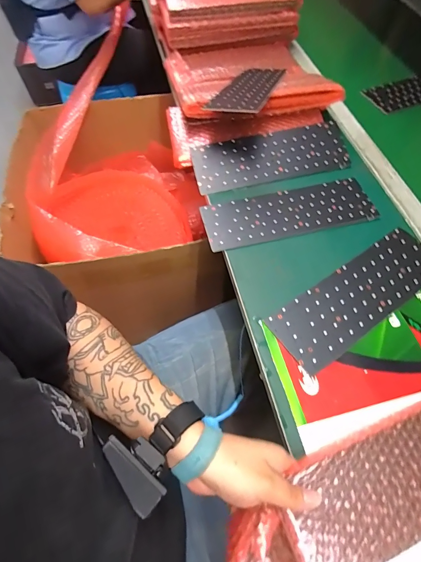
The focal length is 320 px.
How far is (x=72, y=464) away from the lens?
23.1cm

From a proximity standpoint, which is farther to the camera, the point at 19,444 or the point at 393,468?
the point at 393,468

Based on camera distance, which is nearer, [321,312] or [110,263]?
[321,312]

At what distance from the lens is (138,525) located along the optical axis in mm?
284

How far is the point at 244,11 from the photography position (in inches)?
26.82

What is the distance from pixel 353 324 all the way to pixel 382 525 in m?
0.217

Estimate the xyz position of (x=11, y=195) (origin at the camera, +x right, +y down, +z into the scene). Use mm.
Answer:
(-479, -207, 764)

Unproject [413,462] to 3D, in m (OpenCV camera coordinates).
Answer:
(0.209, 0.186, 0.328)

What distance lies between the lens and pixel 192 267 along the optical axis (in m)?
0.768

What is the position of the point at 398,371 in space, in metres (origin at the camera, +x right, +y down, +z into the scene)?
(0.235, 0.113, 0.399)

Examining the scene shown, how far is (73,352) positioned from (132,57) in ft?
3.937

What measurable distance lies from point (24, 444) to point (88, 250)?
63.9 cm

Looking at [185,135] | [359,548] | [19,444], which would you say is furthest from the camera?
[185,135]

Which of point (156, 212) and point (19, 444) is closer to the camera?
point (19, 444)

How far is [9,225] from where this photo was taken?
76.6cm

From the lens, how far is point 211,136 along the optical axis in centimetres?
58.3

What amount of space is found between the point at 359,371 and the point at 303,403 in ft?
0.275

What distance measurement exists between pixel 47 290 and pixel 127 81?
3.743 ft

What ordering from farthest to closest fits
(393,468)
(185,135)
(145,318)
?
(145,318) > (185,135) > (393,468)

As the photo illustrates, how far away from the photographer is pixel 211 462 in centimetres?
28.4

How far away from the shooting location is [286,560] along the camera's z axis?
0.958ft

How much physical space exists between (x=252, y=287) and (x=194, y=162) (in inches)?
10.31

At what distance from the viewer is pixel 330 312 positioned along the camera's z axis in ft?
1.432
